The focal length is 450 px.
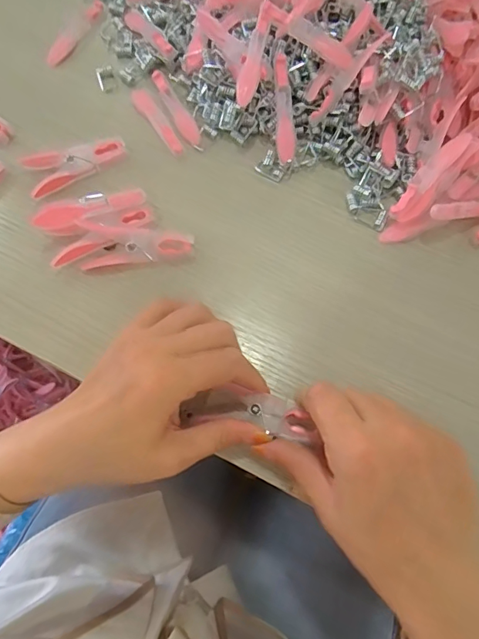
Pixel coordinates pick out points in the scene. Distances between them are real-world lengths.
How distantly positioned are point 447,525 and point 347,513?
4.5 centimetres

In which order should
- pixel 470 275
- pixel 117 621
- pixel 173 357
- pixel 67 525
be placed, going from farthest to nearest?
pixel 67 525
pixel 470 275
pixel 117 621
pixel 173 357

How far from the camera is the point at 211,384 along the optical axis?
24.8cm

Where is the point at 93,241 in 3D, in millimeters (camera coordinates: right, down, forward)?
(-105, -56, 326)

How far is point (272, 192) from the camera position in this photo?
13.86 inches

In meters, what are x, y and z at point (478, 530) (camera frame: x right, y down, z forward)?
(0.113, 0.100, 0.215)

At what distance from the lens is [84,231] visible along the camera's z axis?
1.062 ft

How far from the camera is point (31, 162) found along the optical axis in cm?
34.6

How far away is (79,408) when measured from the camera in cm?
25.2

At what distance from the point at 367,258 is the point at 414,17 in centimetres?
21.1

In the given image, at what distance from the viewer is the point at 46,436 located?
0.815 ft

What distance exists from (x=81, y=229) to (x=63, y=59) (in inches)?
7.22

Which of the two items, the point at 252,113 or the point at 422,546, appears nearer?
the point at 422,546

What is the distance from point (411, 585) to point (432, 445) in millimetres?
63

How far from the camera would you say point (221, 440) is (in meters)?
0.257

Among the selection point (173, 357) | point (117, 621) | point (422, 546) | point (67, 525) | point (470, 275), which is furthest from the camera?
point (67, 525)

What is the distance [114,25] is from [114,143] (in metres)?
0.136

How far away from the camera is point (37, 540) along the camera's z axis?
43.4cm

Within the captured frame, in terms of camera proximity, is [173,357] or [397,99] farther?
[397,99]

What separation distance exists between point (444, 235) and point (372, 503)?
0.219m

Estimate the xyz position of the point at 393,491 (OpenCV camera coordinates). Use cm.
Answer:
(7.1, 7.9, 20.9)

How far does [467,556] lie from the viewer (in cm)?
20.4
